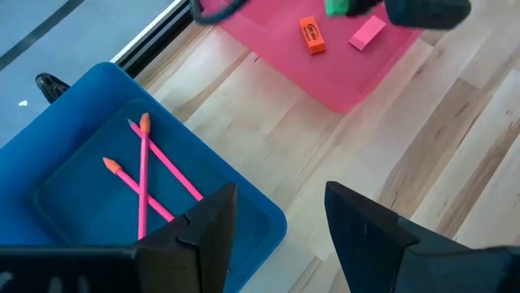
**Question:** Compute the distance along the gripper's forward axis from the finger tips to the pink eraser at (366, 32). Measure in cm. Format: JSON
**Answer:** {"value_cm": 27.1}

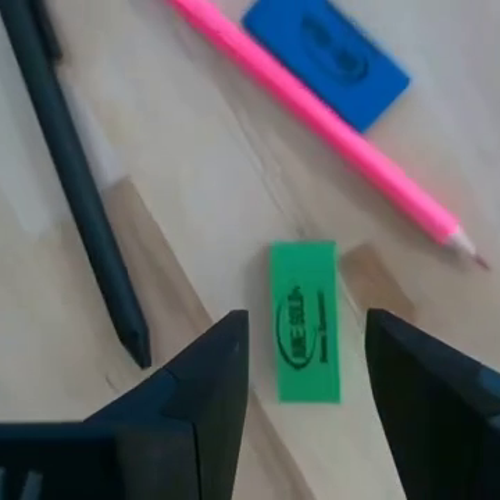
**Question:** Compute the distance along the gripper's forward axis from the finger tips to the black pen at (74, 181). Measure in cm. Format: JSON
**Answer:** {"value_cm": 4.5}

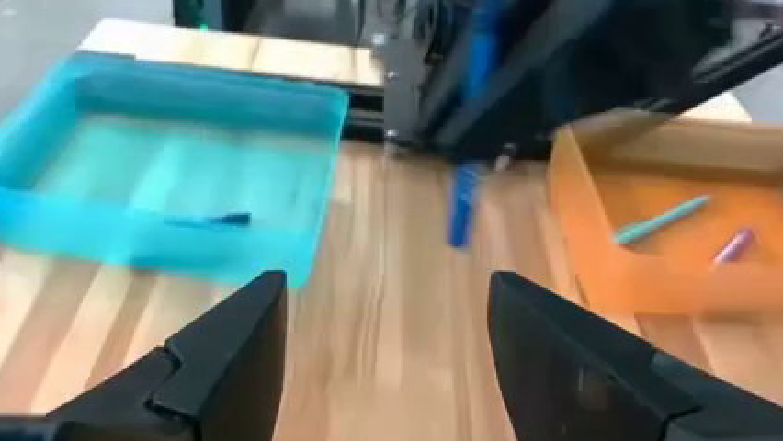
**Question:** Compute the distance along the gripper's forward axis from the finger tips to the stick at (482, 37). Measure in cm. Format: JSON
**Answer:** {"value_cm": 9.8}

